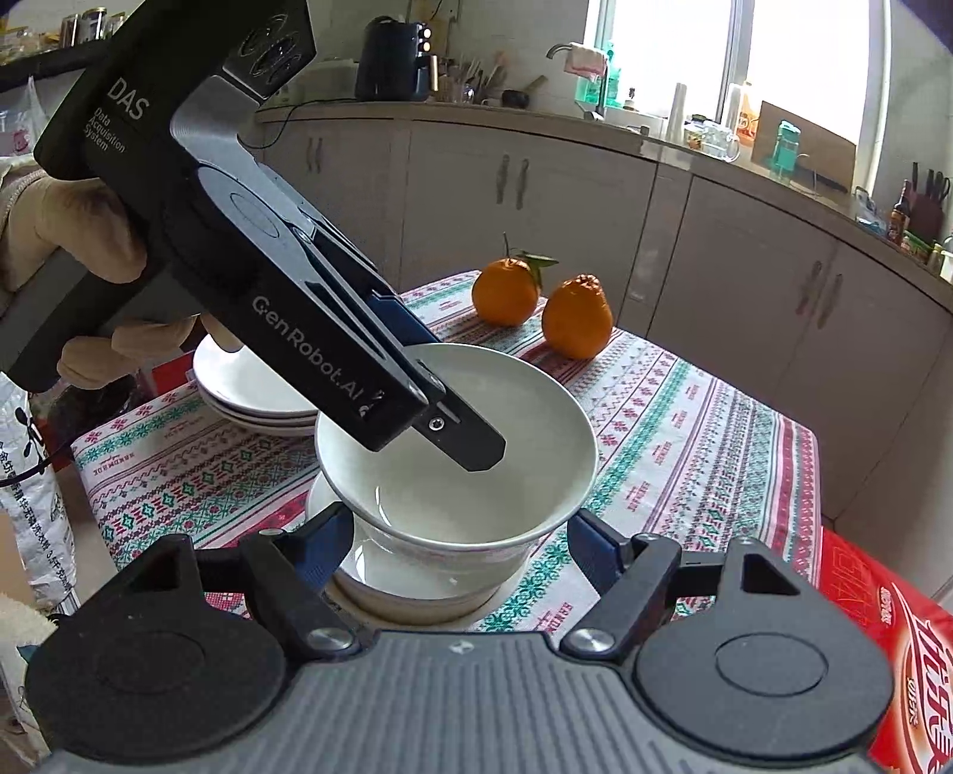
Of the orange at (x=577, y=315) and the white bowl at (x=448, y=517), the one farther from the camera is the orange.
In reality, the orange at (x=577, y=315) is 0.079 m wide.
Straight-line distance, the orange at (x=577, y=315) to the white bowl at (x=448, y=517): 0.338 m.
